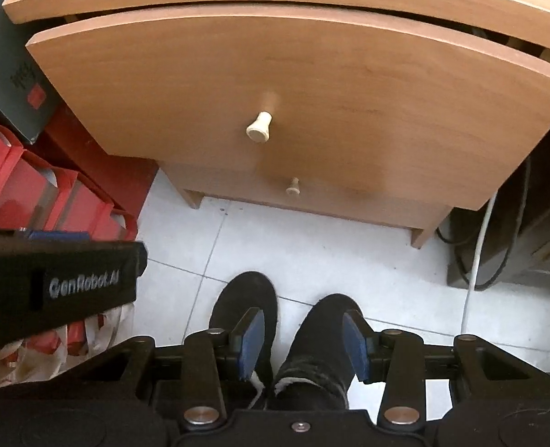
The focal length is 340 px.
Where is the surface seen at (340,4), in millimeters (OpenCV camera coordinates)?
(29, -105, 139)

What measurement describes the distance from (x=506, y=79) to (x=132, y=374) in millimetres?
195

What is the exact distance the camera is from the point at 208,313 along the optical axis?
20.82 inches

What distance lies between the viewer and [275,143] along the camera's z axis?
25.0 centimetres

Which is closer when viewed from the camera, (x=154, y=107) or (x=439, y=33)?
(x=439, y=33)

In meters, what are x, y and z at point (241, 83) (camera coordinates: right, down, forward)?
(-0.021, -0.084, 0.196)

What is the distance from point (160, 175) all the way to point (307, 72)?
1.701ft

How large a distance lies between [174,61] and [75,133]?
29.8 centimetres

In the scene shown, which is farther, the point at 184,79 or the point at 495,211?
the point at 495,211

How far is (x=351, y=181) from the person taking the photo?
10.85 inches

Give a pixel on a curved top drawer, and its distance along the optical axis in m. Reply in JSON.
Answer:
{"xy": [300, 96], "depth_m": 0.196}

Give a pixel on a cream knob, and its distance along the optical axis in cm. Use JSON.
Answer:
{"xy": [259, 127], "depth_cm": 21.0}

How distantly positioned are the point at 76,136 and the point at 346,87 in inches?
15.12

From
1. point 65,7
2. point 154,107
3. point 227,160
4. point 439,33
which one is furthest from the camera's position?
point 227,160

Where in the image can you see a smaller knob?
(293, 187)

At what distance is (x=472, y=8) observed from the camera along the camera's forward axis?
0.12m

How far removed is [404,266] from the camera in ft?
1.70

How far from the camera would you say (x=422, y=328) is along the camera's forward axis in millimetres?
479

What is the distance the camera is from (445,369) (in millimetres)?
79

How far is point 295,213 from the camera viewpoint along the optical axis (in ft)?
1.88
